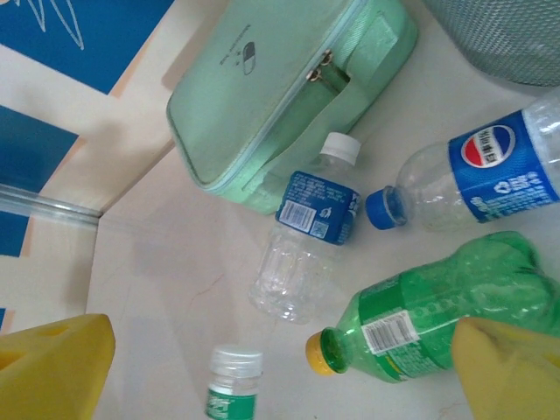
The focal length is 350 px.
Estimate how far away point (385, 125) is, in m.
0.31
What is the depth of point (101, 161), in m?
0.70
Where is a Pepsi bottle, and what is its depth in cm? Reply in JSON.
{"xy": [493, 172], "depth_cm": 18.5}
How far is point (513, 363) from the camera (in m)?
0.07
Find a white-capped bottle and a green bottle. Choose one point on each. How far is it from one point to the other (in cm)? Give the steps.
White-capped bottle: at (316, 214), depth: about 25.9 cm
Green bottle: at (391, 334), depth: about 19.8 cm
Gap across the image: about 7.8 cm
Depth gap = 25.9 - 19.8 = 6.1 cm
Straight-line distance = sqrt(gap across the image^2 + depth gap^2) = sqrt(7.8^2 + 6.1^2) = 9.9 cm
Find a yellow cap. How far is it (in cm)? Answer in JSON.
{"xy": [316, 359], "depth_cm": 24.5}
